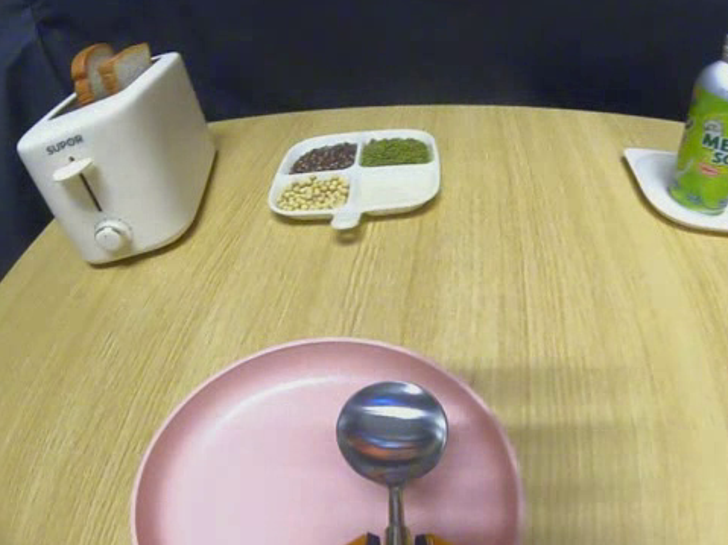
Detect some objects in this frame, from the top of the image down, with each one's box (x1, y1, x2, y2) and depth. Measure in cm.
- bread slice: [96, 43, 150, 96]; 33.3 cm
- white toaster: [17, 52, 216, 264]; 34.6 cm
- white divided dish: [267, 129, 441, 231]; 43.4 cm

